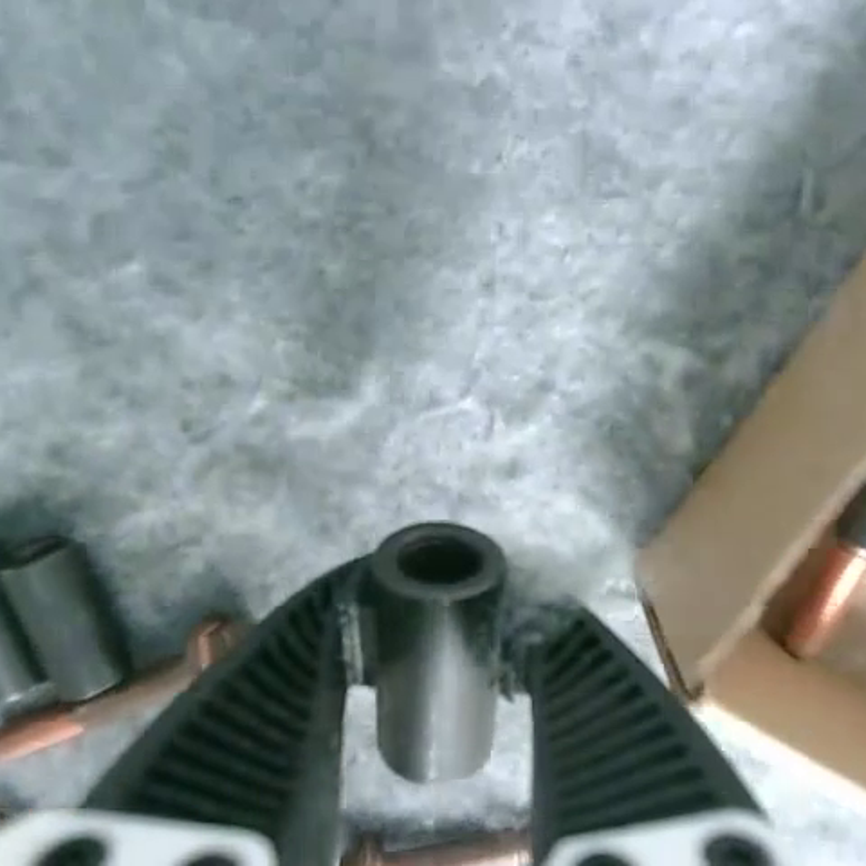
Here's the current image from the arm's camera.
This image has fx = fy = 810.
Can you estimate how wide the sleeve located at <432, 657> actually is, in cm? approximately 1.9 cm
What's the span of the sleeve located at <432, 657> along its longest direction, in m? approximately 0.037 m
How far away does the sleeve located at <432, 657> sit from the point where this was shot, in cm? approximately 10.8 cm
